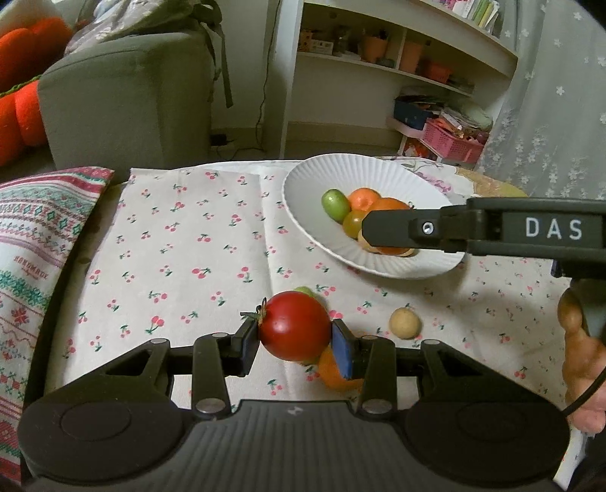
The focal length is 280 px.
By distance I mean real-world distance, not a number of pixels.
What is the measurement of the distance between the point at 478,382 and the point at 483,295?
10.76 inches

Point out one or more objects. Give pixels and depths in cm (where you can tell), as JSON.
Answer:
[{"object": "small tan fruit", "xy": [405, 322], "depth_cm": 21.6}, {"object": "striped patterned cushion", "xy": [34, 242]}, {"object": "desk", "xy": [181, 234], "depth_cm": 28.1}, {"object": "orange fruit", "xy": [335, 372]}, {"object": "red tomato", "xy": [294, 326], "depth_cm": 13.4}]

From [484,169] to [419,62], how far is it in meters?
0.565

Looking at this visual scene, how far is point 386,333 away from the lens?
23.1 cm

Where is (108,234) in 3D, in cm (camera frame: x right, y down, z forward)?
(-20.8, -2.8, 26.6)

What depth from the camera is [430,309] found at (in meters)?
0.251

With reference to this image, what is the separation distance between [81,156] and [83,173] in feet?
0.156

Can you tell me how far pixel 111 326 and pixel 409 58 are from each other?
1294 millimetres

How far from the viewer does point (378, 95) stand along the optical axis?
116.1 centimetres

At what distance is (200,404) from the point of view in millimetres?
61

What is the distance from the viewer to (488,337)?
23.5 centimetres

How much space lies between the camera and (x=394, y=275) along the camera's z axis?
8.77 inches

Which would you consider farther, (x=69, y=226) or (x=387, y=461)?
(x=69, y=226)

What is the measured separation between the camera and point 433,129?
1034 millimetres

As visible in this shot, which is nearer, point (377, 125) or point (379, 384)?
point (379, 384)

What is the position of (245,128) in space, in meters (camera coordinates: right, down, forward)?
(-0.208, -0.562, 1.108)

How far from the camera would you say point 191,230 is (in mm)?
288

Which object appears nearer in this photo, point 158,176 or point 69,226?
point 69,226
